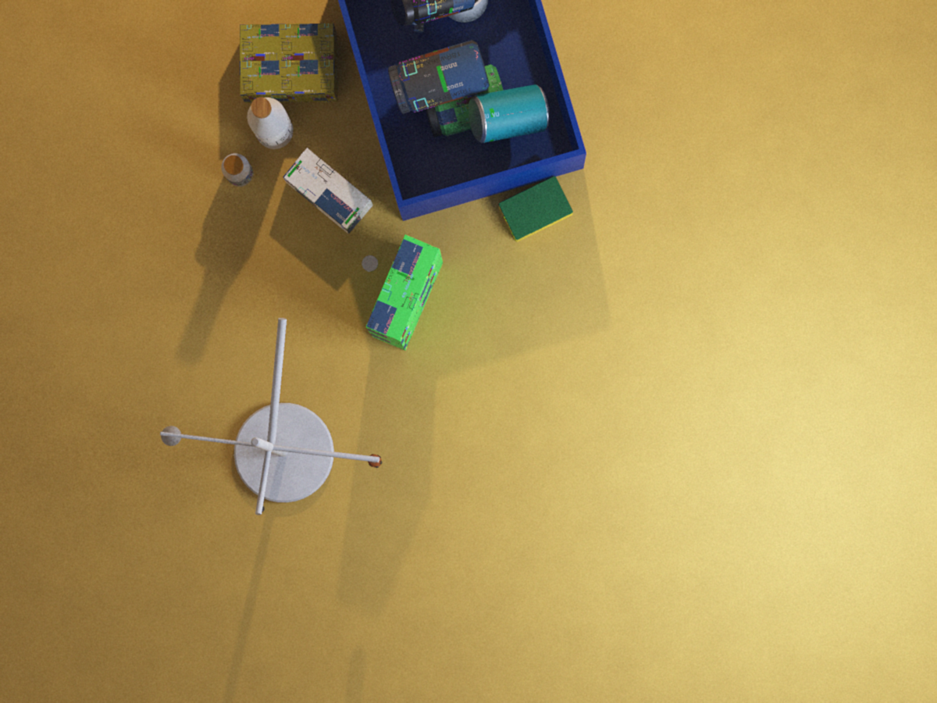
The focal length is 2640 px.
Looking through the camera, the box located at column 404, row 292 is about 13.1 ft away.
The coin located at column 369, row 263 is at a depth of 13.8 ft.
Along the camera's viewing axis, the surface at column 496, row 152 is 13.8 ft out.
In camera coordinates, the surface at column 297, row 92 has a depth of 13.6 ft.
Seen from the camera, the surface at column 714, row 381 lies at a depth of 13.7 ft.
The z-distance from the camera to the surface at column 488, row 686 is 13.7 ft.
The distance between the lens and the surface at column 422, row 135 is 13.9 ft.
